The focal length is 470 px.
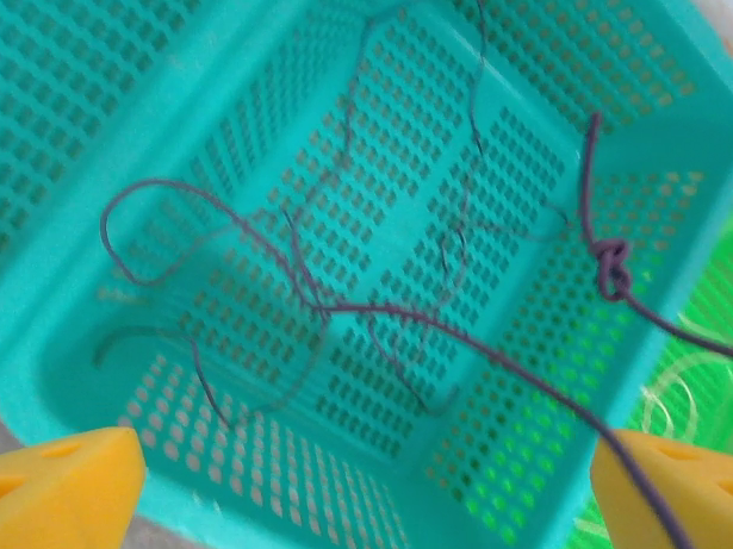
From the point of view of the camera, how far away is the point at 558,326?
0.984ft

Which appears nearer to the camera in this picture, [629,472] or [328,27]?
[629,472]

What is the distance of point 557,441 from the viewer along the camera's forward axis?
0.256m

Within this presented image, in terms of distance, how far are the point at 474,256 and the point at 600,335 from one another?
97 mm

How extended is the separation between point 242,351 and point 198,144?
14.0 centimetres

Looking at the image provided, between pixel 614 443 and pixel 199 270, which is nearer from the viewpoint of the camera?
pixel 614 443

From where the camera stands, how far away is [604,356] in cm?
26.5

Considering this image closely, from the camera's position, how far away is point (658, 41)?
10.72 inches

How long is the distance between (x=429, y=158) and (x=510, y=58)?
3.59 inches

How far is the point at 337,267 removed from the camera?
299 mm

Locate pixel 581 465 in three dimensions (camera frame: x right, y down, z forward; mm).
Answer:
(110, 98, 240)

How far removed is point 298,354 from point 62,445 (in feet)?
0.697

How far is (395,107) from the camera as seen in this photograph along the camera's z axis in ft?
1.020

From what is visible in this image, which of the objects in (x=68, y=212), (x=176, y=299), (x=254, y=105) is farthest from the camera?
(x=176, y=299)

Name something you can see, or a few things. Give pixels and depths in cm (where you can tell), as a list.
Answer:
- green basket [699, 395]: 42.0 cm
- knot [612, 269]

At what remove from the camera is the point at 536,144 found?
0.351 m

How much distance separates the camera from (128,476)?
89 millimetres

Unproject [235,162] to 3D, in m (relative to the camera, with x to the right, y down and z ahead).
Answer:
(-0.066, -0.056, 0.235)
